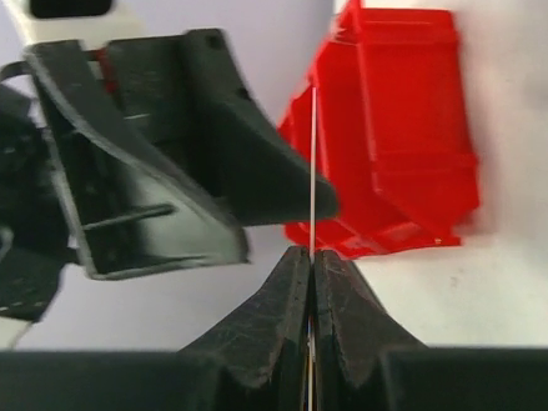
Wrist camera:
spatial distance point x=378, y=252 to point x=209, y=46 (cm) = 26.9
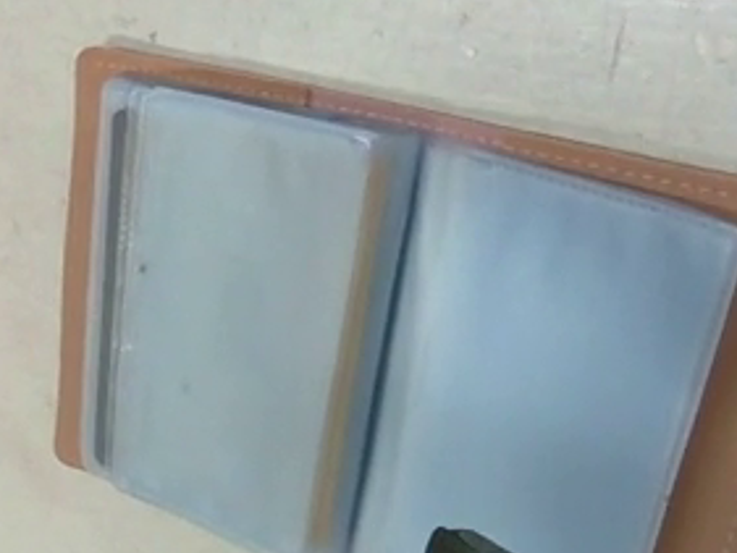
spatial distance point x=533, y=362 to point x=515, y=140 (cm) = 4.0
